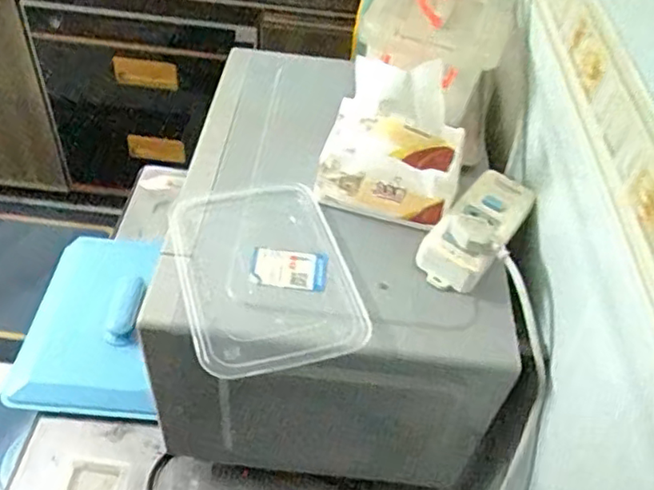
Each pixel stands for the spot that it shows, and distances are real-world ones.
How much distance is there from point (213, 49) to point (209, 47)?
0.054ft

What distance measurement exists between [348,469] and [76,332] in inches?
15.72

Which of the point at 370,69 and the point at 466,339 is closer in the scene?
the point at 466,339

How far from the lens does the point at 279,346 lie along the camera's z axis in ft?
1.672

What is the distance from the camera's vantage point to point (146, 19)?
1503 millimetres

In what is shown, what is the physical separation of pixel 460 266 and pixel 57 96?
153.9 centimetres

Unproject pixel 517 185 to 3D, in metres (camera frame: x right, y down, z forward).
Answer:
(0.183, -0.057, 0.604)

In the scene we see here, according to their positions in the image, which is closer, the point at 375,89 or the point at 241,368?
the point at 241,368

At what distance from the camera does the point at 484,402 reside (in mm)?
567

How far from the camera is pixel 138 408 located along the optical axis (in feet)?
2.479

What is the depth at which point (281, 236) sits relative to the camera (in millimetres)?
601

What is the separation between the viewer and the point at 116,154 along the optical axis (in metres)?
1.849

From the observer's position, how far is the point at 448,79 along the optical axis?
2.092ft

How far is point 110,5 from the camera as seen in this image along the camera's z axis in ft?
4.873

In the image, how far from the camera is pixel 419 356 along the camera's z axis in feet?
1.724

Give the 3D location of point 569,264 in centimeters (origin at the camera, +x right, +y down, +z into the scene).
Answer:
(22.3, 1.8, 57.9)

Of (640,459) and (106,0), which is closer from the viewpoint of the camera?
(640,459)

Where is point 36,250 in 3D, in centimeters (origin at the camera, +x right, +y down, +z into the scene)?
(-93.2, 1.8, 200.9)

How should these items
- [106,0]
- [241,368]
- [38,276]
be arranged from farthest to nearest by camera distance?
1. [38,276]
2. [106,0]
3. [241,368]

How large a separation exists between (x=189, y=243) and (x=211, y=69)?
1.037 metres

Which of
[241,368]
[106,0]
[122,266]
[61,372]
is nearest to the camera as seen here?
[241,368]

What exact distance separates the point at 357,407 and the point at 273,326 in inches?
4.87

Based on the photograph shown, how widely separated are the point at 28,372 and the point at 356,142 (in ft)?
1.676
